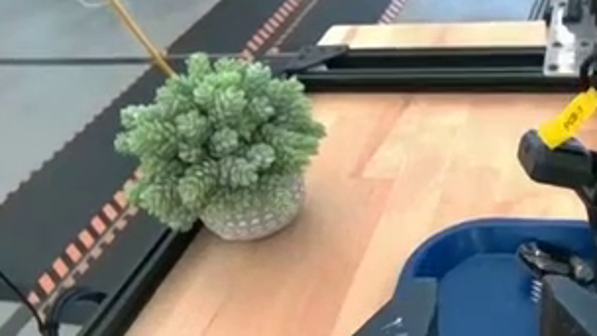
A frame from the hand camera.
- So how far away from us is the point at (152, 303) in this picture (meters)? Round it. Just the number.
= 0.53
- How far off is the point at (234, 162) from whoever took this picture (meters)? Round it. Just the number.
= 0.48
- How far is the point at (89, 122) from where the picture was taken (meters)? Round it. Just the number.
= 2.70
